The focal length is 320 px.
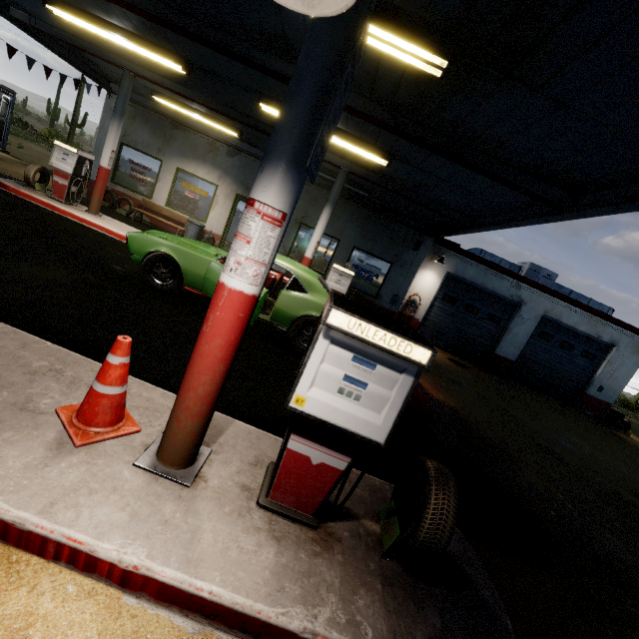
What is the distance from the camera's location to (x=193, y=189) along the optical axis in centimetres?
1258

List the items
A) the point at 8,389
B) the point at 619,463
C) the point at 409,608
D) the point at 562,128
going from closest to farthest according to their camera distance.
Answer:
the point at 409,608, the point at 8,389, the point at 562,128, the point at 619,463

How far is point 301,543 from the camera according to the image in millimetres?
2111

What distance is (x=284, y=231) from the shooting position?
1938mm

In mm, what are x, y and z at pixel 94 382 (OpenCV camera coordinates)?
(-1558, 439, 2211)

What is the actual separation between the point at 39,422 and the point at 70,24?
1006 cm

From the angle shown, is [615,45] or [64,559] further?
[615,45]

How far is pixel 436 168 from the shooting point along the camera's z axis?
636 centimetres

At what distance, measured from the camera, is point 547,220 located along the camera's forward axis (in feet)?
18.5

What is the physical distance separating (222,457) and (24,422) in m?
1.31

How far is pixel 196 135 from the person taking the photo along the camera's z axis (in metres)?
12.1

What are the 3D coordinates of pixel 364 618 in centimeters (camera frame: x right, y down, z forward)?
(26, 172, 183)

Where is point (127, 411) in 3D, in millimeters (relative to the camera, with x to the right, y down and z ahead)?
(-1519, 730, 2525)

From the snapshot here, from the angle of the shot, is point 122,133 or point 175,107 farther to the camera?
point 122,133

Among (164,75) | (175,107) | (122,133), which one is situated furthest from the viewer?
(122,133)

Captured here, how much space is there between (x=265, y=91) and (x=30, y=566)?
24.5 feet

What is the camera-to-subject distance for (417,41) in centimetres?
314

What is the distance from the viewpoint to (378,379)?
6.43 ft

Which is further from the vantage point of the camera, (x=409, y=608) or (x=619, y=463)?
(x=619, y=463)

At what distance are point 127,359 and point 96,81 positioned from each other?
13885mm

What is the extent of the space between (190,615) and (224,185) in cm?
1309

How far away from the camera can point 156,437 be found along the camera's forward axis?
96.1 inches

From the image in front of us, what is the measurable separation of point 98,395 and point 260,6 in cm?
469
